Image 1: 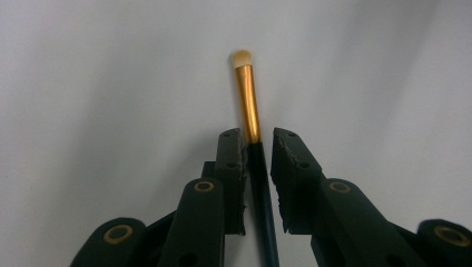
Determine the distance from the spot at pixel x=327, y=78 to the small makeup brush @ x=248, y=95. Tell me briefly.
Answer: 4.6 centimeters or so.
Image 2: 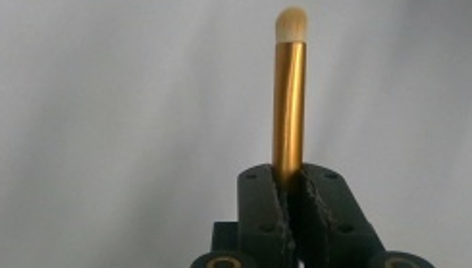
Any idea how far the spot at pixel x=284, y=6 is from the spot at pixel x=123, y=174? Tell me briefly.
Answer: About 9.8 centimeters apart.
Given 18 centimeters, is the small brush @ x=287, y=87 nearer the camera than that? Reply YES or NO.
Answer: YES
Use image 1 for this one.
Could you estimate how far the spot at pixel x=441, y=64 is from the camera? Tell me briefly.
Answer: About 13.3 centimeters from the camera.
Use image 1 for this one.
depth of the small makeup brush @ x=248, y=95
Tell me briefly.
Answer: The depth is 11.5 centimeters.
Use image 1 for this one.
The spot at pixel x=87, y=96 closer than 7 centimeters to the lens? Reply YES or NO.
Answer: NO
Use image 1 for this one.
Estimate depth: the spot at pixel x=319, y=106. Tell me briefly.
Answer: Roughly 12.7 centimeters.
